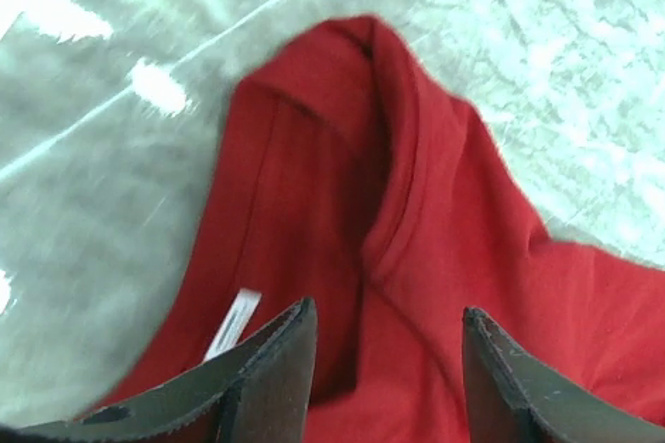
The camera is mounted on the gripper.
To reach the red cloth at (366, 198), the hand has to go left.
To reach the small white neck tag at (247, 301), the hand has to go left.
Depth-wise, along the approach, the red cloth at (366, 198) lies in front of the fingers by 0.065 m.
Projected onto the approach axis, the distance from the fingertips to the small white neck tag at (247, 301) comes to 0.029 m.
